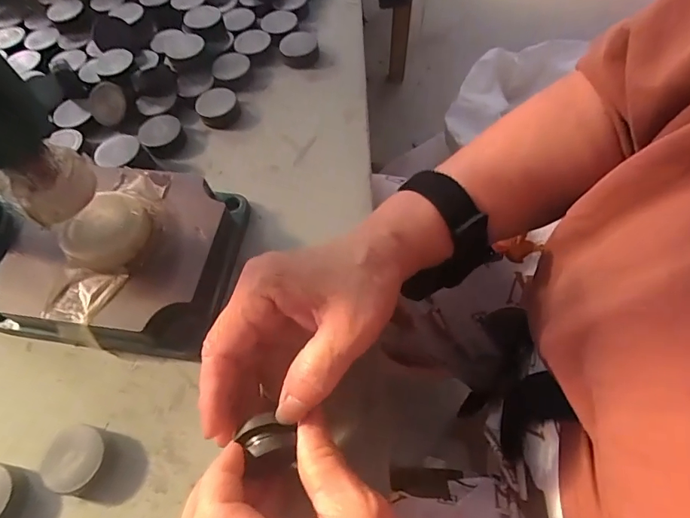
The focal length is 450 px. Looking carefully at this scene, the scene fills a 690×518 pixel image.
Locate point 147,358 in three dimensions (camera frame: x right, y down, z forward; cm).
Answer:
(-11.9, 6.0, 26.9)

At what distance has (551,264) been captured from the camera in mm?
259

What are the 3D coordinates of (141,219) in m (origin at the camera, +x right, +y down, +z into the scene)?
(-0.122, -0.024, 0.269)

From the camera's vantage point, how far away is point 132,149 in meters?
0.327

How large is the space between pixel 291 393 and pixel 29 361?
18.5 centimetres

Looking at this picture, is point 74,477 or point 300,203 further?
point 300,203

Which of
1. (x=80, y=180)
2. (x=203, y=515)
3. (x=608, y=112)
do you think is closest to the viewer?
(x=203, y=515)

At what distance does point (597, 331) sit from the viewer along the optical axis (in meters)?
0.197

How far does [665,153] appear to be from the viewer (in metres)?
0.188

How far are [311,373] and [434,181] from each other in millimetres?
131

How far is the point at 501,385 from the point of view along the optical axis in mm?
365

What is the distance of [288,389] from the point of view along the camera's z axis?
0.200 m

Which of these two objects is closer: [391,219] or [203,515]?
[203,515]

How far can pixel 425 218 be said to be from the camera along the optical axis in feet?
0.791

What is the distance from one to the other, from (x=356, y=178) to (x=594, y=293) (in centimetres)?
17.7

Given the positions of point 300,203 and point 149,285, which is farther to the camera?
point 300,203

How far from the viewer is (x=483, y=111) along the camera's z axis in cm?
70.8

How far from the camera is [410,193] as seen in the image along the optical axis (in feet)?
0.836

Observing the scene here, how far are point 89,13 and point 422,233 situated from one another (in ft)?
1.320

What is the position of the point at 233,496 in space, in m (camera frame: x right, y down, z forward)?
(-0.044, 0.092, 0.174)

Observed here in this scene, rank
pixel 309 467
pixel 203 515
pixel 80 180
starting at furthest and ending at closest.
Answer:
pixel 80 180
pixel 309 467
pixel 203 515

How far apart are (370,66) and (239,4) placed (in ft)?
4.322

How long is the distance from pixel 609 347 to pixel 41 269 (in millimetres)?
305
